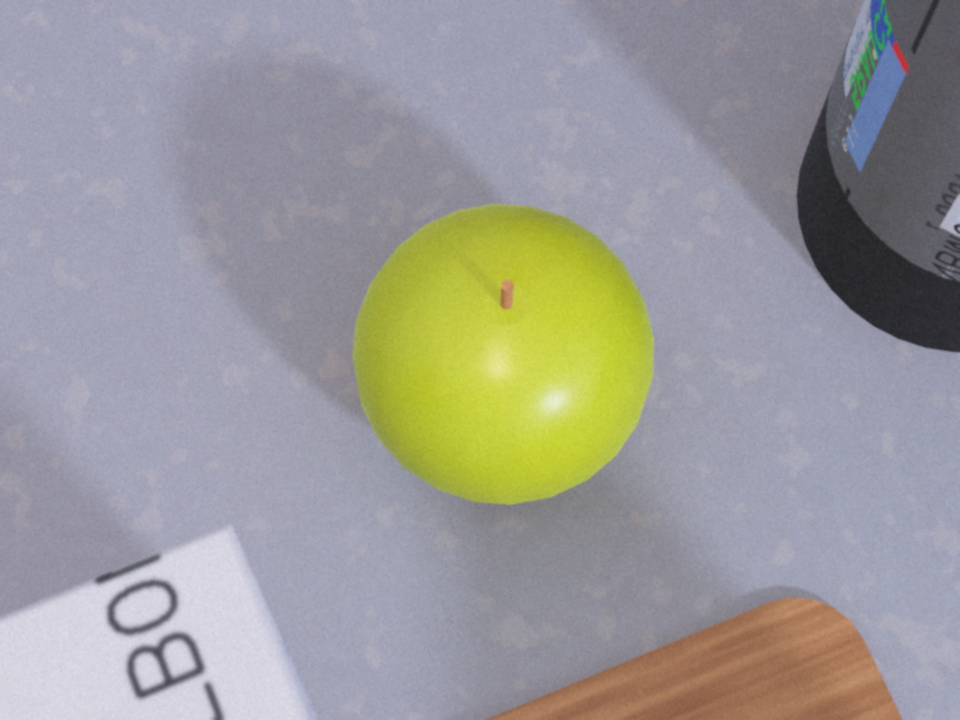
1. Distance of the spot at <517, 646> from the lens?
0.426 m
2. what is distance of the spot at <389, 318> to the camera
0.397 m
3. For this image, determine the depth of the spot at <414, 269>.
0.398 m
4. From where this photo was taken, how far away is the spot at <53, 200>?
0.462 m
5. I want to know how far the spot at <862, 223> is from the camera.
0.419 m
